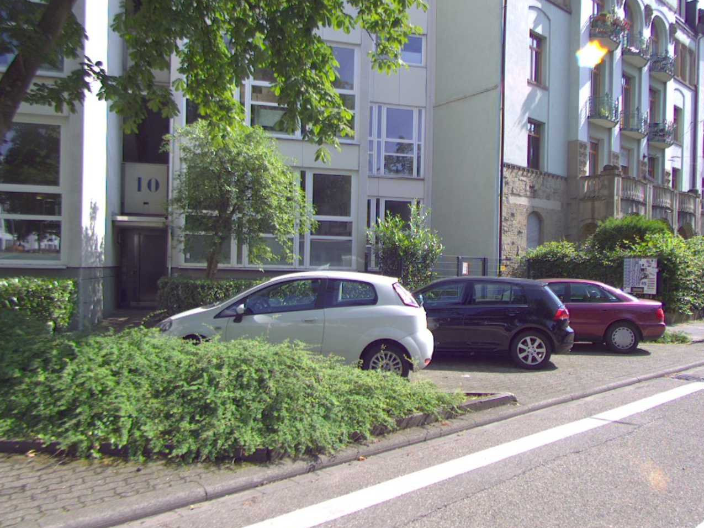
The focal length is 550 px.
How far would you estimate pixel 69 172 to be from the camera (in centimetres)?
1104

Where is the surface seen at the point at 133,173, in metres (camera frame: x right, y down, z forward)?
(-6.30, -2.50, 15.68)

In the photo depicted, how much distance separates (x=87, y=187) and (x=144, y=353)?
299 inches

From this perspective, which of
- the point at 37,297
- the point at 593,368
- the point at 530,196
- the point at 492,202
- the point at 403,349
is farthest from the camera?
the point at 530,196

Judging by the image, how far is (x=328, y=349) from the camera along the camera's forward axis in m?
7.07

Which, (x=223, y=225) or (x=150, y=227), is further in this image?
(x=150, y=227)

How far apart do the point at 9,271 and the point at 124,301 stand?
4.97 metres

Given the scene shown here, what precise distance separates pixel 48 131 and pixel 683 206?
1074 inches

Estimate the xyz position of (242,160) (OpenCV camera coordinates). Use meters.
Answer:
(-2.47, -2.22, 12.23)

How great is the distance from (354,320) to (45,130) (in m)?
9.52

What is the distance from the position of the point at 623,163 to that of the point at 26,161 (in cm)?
2484

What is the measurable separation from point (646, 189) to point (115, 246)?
2168cm

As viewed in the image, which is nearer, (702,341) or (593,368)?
(593,368)

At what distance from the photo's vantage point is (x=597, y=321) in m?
10.9

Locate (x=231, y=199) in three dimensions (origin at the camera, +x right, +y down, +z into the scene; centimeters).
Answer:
(-259, -133, 1164)

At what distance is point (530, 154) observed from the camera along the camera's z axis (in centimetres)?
2258

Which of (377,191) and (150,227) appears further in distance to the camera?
(377,191)

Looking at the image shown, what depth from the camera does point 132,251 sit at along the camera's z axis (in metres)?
15.7

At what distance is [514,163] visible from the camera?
21208mm

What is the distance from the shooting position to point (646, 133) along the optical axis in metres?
27.1

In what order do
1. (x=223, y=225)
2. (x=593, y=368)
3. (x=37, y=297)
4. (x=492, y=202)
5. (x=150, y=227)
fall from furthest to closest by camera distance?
(x=492, y=202) > (x=150, y=227) > (x=223, y=225) > (x=37, y=297) > (x=593, y=368)

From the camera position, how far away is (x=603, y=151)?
25.4 metres

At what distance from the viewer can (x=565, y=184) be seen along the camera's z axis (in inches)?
933
